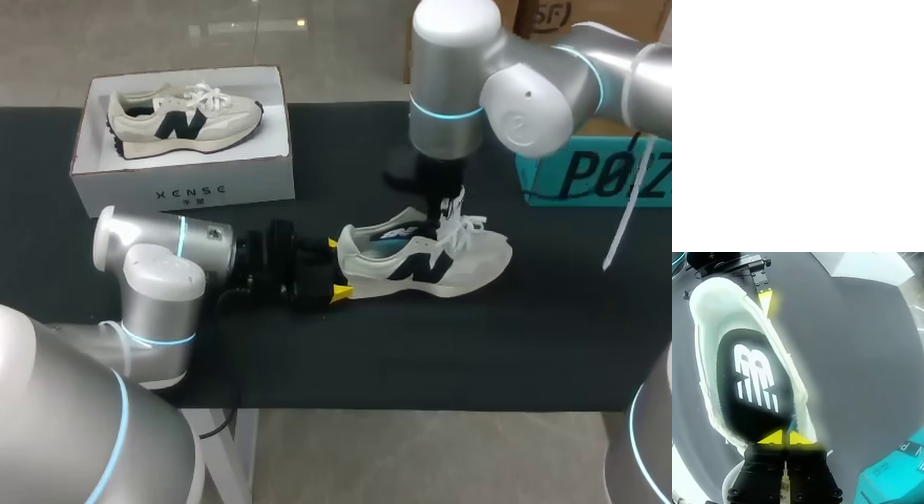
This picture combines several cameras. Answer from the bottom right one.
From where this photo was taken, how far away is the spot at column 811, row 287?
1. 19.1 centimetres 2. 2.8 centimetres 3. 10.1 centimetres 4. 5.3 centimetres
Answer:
1. 19.1 centimetres
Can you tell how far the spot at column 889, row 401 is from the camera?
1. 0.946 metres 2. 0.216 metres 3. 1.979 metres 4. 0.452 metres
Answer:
2. 0.216 metres
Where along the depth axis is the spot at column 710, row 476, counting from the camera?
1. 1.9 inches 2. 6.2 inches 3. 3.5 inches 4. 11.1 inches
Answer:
2. 6.2 inches
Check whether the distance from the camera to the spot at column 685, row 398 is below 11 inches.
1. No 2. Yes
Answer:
2. Yes
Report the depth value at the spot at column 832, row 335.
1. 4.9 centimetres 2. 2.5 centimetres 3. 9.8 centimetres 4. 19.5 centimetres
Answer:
4. 19.5 centimetres
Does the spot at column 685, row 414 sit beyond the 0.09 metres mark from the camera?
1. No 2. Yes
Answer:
2. Yes
